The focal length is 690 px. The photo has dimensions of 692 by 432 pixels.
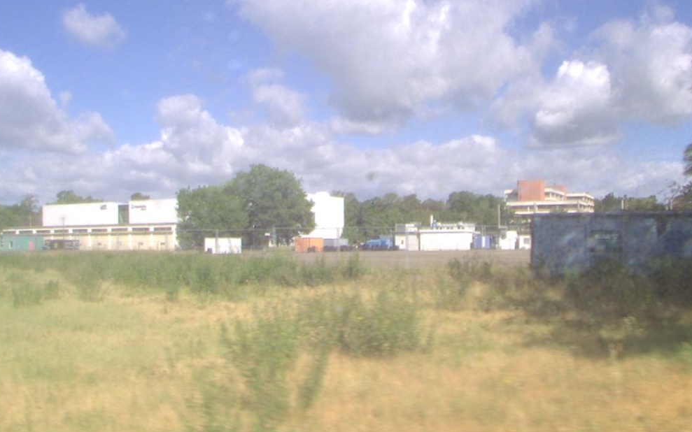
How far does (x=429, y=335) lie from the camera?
390 inches

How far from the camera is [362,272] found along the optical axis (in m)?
17.4

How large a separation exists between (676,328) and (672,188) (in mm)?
8637

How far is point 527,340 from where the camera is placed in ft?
30.4

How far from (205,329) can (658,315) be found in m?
7.02

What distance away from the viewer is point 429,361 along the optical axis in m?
7.55

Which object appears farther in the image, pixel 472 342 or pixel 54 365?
pixel 472 342

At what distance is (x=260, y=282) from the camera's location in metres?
18.2

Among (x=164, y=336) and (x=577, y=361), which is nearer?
(x=577, y=361)

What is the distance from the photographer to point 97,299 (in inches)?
648

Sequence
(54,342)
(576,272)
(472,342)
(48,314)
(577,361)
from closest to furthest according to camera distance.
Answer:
(577,361) < (472,342) < (54,342) < (48,314) < (576,272)

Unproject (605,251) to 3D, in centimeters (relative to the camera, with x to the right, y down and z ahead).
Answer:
(587, 79, 1584)

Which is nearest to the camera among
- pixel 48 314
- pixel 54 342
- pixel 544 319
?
pixel 54 342

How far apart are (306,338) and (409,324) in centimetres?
149

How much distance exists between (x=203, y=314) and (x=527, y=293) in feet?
21.8

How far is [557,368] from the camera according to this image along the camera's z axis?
7.13 m

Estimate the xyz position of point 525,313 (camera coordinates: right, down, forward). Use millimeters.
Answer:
(3029, 1600, 11738)

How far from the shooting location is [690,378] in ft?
21.7

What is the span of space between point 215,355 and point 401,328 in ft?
8.46

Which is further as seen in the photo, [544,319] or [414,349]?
[544,319]

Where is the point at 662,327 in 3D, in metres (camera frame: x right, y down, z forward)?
(4.43, 1.51, 9.81)

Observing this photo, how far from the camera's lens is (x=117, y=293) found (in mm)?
18067

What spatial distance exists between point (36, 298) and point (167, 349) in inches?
338
